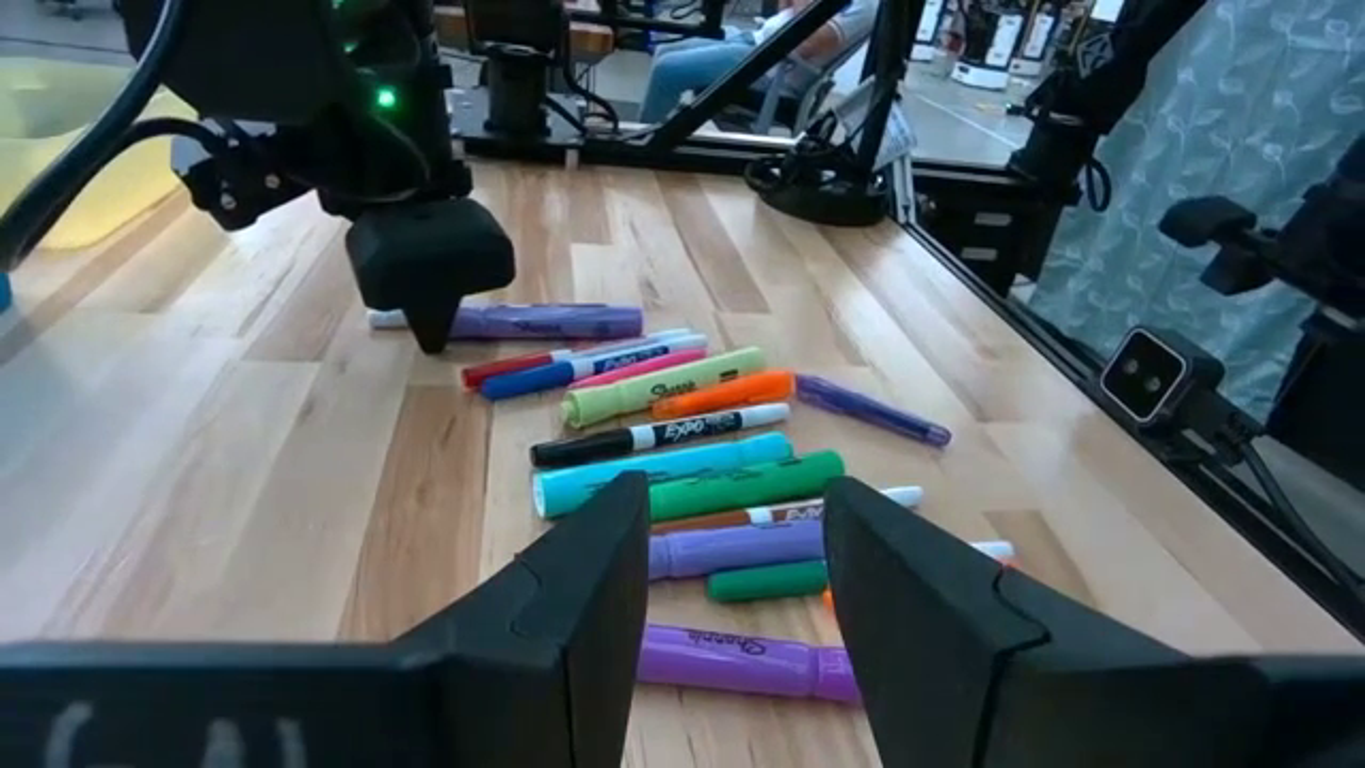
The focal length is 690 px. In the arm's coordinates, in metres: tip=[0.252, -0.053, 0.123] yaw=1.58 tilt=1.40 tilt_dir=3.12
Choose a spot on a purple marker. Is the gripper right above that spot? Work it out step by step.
Purple marker: pixel (689, 658)
Where the gripper would land: below the image
Error right in the image: about 0.007 m
Error up in the image: about 0.070 m
Image right, in the arm's axes = (cos(yaw), sin(yaw)) = (cos(1.58), sin(1.58)) = (-0.009, 1.000)
Image up, in the arm's axes = (-sin(yaw), cos(yaw)) = (-1.000, -0.009)
Move = error right * image right + error up * image up = 0.007 * (-0.009, 1.000) + 0.070 * (-1.000, -0.009) = (-0.070, 0.006) m
Goal = tip + move = (0.252, -0.053) + (-0.070, 0.006) = (0.182, -0.047) m
Distance to move = sqrt((-0.070)^2 + 0.006^2) = 0.070 m
Lined up (within 0.02 m)? 0.070 >= 0.02, so no
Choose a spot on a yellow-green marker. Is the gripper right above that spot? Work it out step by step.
Yellow-green marker: pixel (593, 404)
Where the gripper would land: below the image
Error right in the image: about -0.042 m
Error up in the image: about 0.209 m
Image right, in the arm's axes = (cos(yaw), sin(yaw)) = (cos(1.58), sin(1.58)) = (-0.009, 1.000)
Image up, in the arm's axes = (-sin(yaw), cos(yaw)) = (-1.000, -0.009)
Move = error right * image right + error up * image up = -0.042 * (-0.009, 1.000) + 0.209 * (-1.000, -0.009) = (-0.209, -0.044) m
Goal = tip + move = (0.252, -0.053) + (-0.209, -0.044) = (0.043, -0.097) m
Distance to move = sqrt((-0.209)^2 + (-0.044)^2) = 0.214 m
Lined up (within 0.02 m)? 0.214 >= 0.02, so no
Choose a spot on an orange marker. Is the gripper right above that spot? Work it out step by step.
Orange marker: pixel (760, 387)
Where the gripper would land: below the image
Error right in the image: about 0.045 m
Error up in the image: about 0.247 m
Image right, in the arm's axes = (cos(yaw), sin(yaw)) = (cos(1.58), sin(1.58)) = (-0.009, 1.000)
Image up, in the arm's axes = (-sin(yaw), cos(yaw)) = (-1.000, -0.009)
Move = error right * image right + error up * image up = 0.045 * (-0.009, 1.000) + 0.247 * (-1.000, -0.009) = (-0.247, 0.043) m
Goal = tip + move = (0.252, -0.053) + (-0.247, 0.043) = (0.005, -0.010) m
Distance to move = sqrt((-0.247)^2 + 0.043^2) = 0.251 m
Lined up (within 0.02 m)? 0.251 >= 0.02, so no
